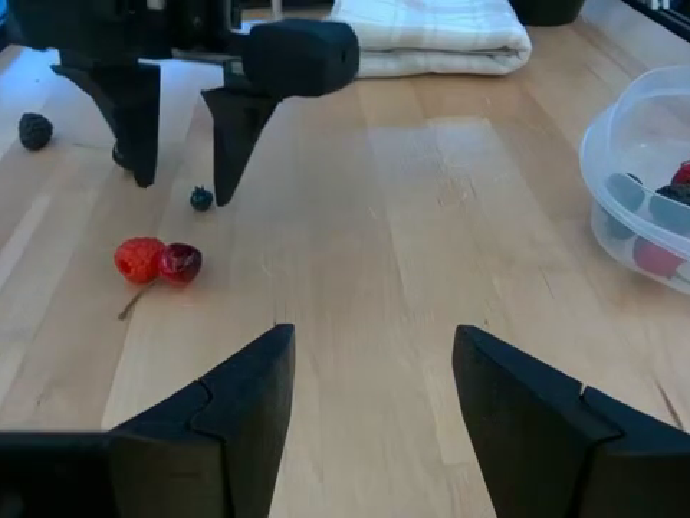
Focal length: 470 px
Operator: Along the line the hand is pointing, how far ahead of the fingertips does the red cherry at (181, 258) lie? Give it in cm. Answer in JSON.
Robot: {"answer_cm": 13.1}
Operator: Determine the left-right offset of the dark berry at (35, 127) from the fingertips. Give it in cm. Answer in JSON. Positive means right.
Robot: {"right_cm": -23.7}
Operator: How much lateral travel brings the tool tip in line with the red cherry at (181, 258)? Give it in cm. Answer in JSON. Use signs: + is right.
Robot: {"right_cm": -9.0}
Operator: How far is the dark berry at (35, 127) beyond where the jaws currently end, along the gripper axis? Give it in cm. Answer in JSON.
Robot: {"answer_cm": 26.4}
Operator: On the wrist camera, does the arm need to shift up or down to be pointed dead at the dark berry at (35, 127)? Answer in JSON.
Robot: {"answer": "up"}
